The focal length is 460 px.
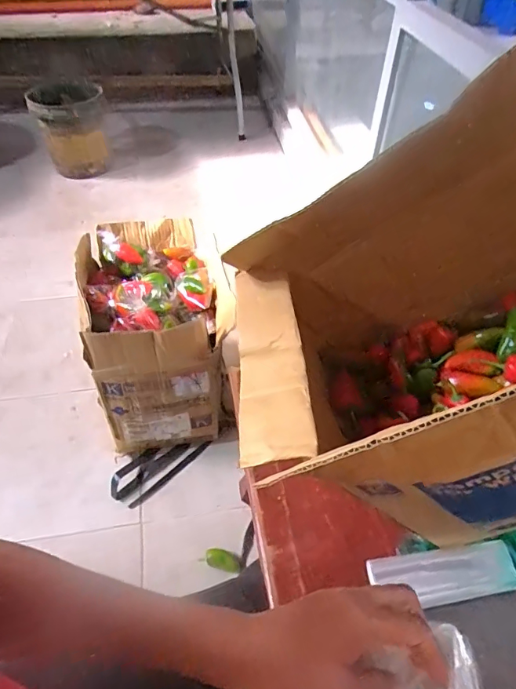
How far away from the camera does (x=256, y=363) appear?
482mm

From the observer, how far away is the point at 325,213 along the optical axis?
1.548 feet

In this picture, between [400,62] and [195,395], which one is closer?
[195,395]

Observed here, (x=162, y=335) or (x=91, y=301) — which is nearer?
(x=162, y=335)

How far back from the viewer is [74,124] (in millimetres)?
1921

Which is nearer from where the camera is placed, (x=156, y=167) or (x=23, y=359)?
(x=23, y=359)

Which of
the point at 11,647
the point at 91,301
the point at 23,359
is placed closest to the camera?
the point at 11,647

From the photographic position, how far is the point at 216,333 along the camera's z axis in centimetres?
95.6

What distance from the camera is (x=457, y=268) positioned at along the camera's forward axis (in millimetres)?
575

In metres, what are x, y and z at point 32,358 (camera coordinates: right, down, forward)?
(-0.683, 0.042, 1.382)

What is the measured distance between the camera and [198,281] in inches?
40.11

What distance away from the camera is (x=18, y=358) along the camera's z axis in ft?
4.53

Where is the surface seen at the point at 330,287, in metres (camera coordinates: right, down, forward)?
(0.094, -0.074, 0.591)

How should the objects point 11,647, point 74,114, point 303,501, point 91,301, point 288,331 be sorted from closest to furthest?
1. point 11,647
2. point 288,331
3. point 303,501
4. point 91,301
5. point 74,114

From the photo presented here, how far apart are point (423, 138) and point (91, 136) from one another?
6.015 feet

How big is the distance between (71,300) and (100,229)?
50.7 centimetres

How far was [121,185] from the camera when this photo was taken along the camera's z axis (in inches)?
79.81

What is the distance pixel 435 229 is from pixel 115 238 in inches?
31.65

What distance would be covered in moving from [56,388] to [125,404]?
42.2 cm

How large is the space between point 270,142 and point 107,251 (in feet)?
5.99

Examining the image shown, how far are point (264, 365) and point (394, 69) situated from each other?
42.87 inches

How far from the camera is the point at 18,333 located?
4.755 ft

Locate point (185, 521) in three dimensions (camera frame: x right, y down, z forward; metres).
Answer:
(-0.169, 0.412, 1.062)
